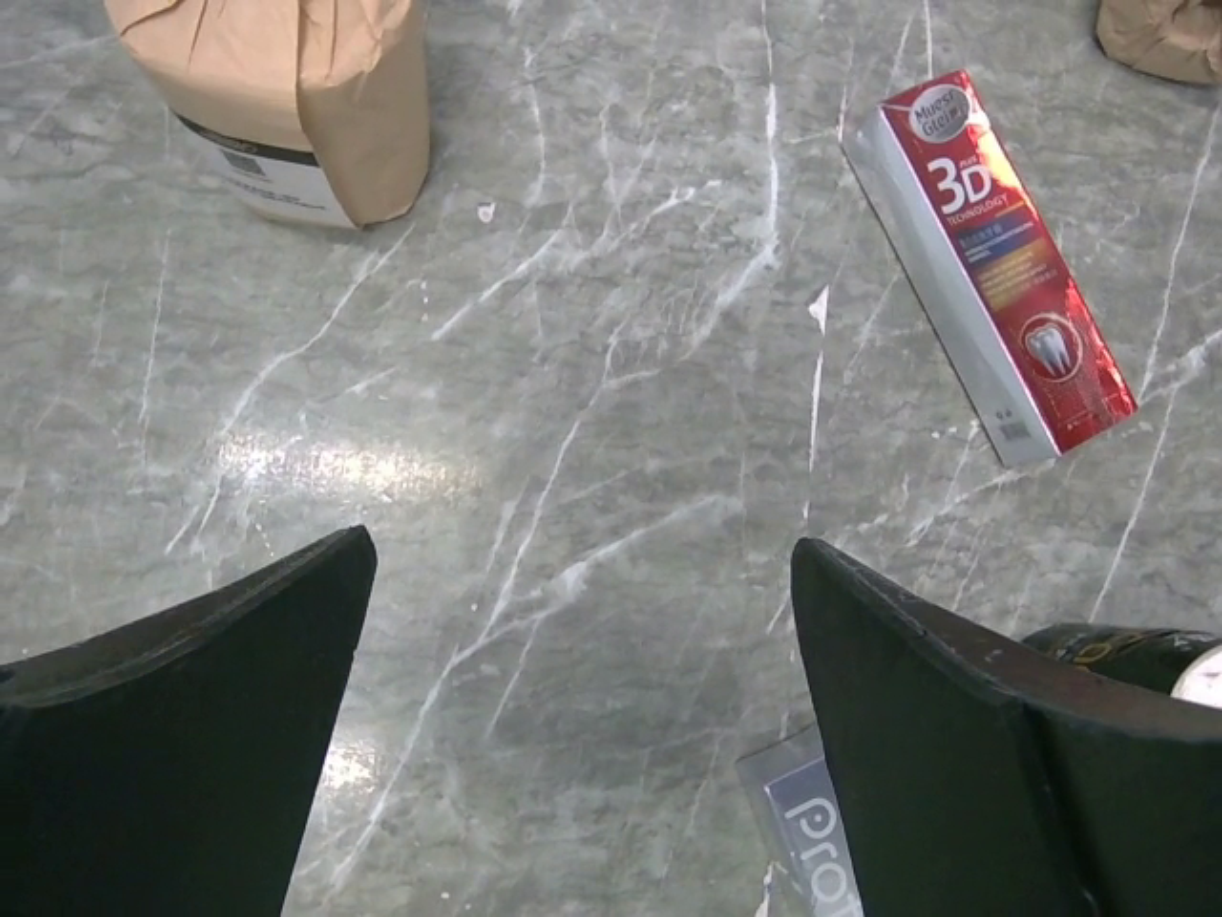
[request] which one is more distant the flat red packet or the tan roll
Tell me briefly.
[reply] The flat red packet is deeper.
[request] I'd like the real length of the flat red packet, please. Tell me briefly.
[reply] 195 mm end to end.
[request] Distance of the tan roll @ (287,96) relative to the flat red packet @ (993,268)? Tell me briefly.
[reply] They're about 322 mm apart.
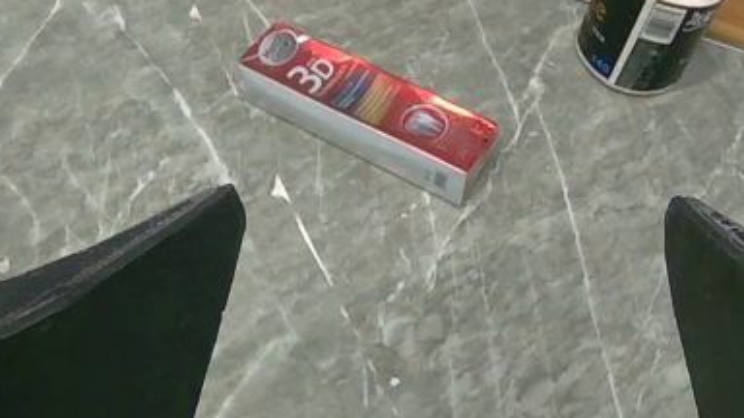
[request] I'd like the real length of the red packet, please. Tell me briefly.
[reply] 199 mm end to end.
